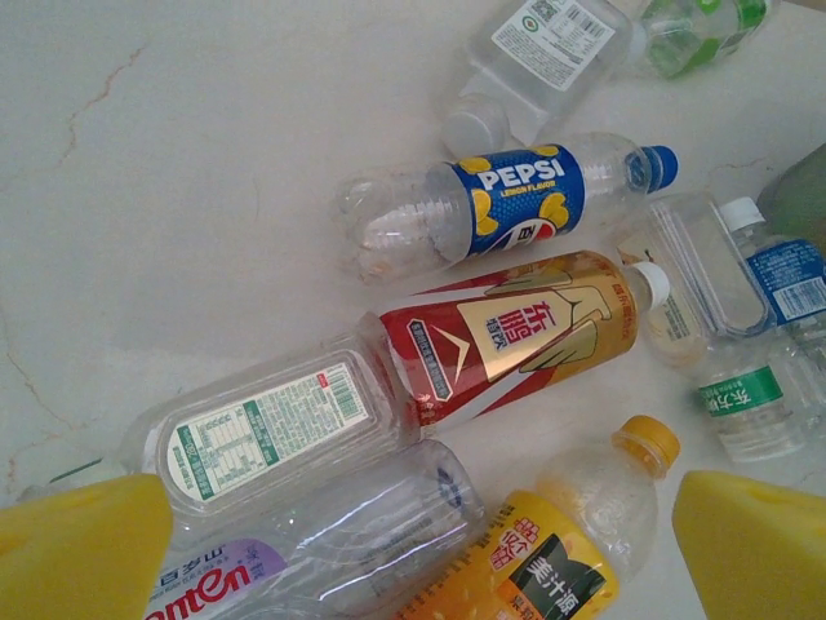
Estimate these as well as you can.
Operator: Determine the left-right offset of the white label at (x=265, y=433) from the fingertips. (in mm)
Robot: 61 to the left
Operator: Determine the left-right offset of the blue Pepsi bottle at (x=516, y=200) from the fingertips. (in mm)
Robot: 53 to the right
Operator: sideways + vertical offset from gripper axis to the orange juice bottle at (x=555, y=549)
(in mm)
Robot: 58 to the right, 114 down
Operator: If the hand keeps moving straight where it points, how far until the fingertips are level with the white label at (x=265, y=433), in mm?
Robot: 91
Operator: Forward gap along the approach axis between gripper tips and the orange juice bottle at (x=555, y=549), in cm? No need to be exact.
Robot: 8
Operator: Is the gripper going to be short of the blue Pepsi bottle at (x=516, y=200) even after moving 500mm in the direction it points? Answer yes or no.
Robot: no
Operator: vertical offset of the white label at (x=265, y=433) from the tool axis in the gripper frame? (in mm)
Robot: 60 down
